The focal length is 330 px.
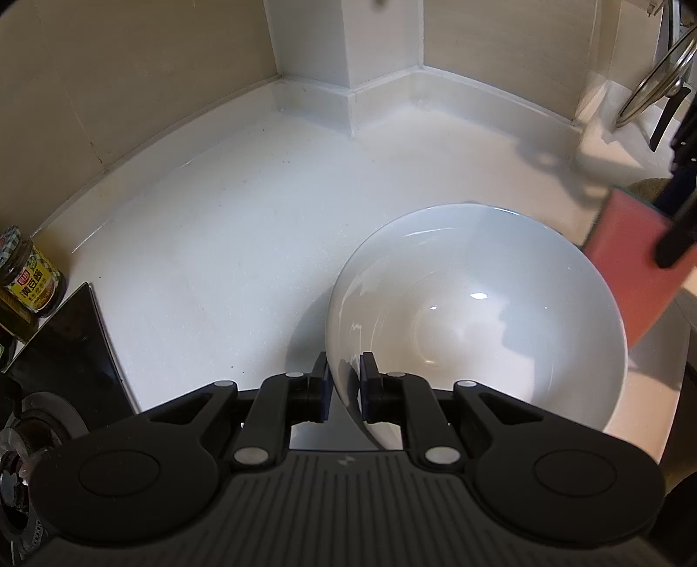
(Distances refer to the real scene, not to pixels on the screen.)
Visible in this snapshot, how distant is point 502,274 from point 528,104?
0.26 meters

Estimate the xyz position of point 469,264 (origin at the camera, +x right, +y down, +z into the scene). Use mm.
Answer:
(70, -12, 185)

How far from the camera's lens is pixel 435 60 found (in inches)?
13.62

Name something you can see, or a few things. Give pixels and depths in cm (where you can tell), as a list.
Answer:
- black glass stove (74, 340)
- white bowl (478, 313): 18.8 cm
- burner (39, 419)
- pot lid (653, 78)
- jar (30, 271)
- white counter (218, 217): 29.0 cm

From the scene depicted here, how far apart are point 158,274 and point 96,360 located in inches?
3.85

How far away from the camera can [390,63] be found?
336mm

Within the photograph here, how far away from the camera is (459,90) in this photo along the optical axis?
1.132 feet

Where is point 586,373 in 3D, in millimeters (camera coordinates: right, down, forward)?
(122, 46, 132)

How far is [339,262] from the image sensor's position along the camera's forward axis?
0.797 ft

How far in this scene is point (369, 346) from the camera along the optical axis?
0.17 meters

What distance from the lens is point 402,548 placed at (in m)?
0.04

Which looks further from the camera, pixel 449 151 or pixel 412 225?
pixel 449 151

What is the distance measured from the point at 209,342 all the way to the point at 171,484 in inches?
6.98

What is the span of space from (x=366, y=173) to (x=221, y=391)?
269mm

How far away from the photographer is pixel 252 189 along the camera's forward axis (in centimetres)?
31.1

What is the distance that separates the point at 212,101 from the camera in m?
0.35

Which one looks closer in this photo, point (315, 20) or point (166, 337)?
point (166, 337)

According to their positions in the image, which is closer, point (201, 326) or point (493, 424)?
point (493, 424)
